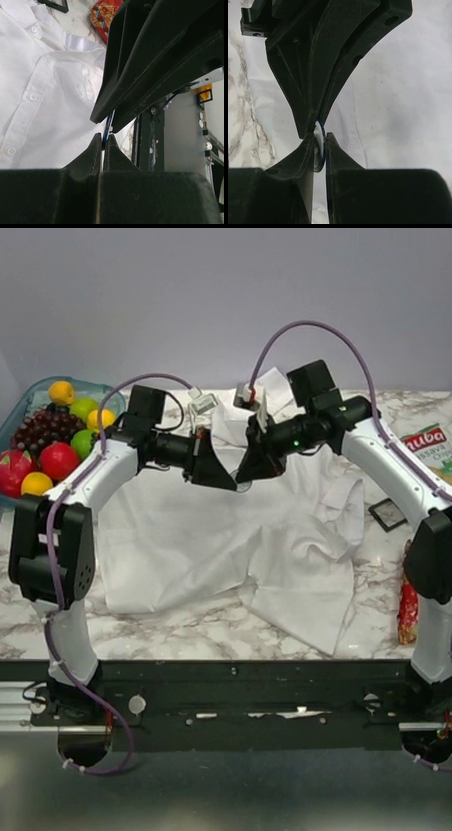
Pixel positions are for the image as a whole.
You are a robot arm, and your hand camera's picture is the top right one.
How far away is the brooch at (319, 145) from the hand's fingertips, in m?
0.012 metres.

